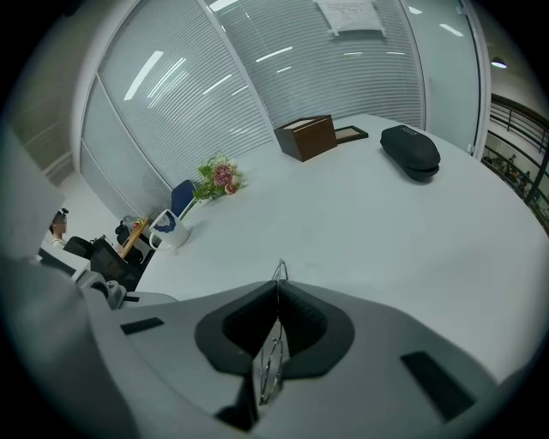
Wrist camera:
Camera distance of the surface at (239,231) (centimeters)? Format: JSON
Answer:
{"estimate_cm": 24.6}
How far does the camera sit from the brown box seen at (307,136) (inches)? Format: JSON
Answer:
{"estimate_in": 12.2}
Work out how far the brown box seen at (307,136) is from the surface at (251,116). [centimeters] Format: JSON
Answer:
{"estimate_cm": 55.5}
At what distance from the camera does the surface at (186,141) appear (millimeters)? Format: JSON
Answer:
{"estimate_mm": 739}
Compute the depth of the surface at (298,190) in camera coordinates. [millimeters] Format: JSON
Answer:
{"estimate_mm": 259}
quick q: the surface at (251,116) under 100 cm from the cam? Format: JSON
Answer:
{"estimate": true}
